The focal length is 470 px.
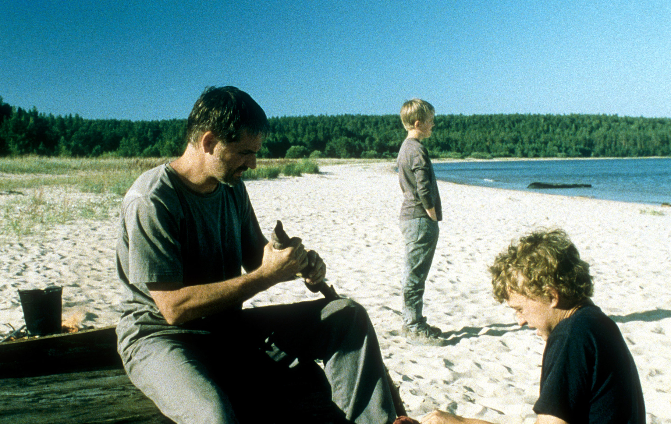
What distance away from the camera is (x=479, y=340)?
13.5 feet

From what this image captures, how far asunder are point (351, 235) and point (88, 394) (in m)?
7.28

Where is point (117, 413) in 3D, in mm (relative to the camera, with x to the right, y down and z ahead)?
(-869, 802, 1875)

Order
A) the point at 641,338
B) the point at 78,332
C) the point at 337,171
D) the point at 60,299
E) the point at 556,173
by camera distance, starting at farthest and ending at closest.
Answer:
the point at 556,173, the point at 337,171, the point at 641,338, the point at 60,299, the point at 78,332

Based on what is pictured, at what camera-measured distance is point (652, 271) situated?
641cm

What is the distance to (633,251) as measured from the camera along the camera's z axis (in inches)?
308

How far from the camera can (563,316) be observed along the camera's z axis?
62.7 inches

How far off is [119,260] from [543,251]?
5.54ft

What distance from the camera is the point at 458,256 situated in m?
7.32

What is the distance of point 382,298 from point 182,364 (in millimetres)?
3792

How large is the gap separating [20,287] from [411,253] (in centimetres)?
450

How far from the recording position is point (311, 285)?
237 cm

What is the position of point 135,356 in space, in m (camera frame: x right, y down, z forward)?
(-0.80, 0.58, 1.89)

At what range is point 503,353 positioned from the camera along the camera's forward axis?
151 inches

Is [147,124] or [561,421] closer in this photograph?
[561,421]

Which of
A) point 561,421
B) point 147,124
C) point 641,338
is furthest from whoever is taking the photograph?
point 147,124

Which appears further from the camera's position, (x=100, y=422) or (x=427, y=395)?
(x=427, y=395)

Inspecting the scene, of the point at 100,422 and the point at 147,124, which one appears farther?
the point at 147,124

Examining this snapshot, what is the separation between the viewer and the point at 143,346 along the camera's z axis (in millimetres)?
1876

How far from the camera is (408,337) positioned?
163 inches

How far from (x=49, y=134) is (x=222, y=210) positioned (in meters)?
60.2

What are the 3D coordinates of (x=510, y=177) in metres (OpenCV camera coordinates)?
(17.17, -3.40, 46.63)

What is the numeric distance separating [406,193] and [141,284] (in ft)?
8.77
